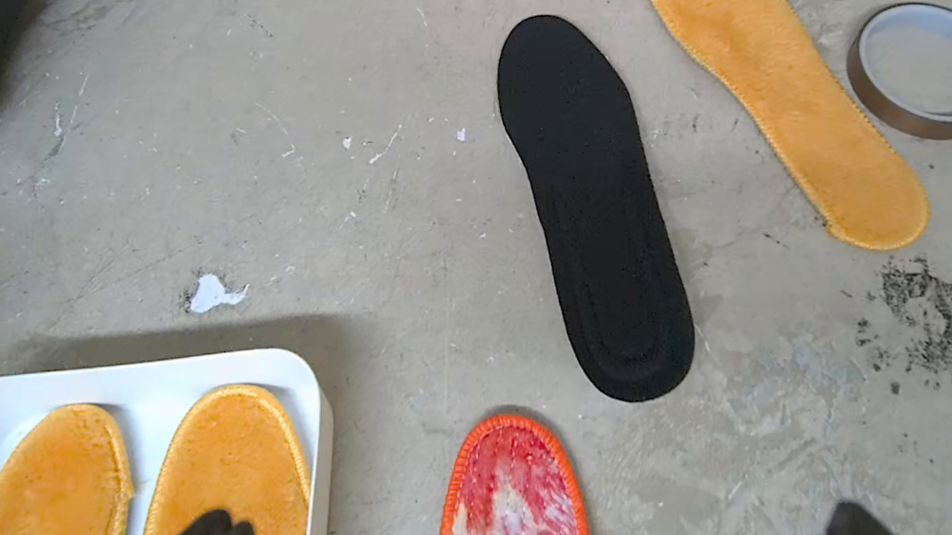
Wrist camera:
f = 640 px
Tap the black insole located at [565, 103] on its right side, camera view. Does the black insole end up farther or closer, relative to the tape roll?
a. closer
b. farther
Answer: b
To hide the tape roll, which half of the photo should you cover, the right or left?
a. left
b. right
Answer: b
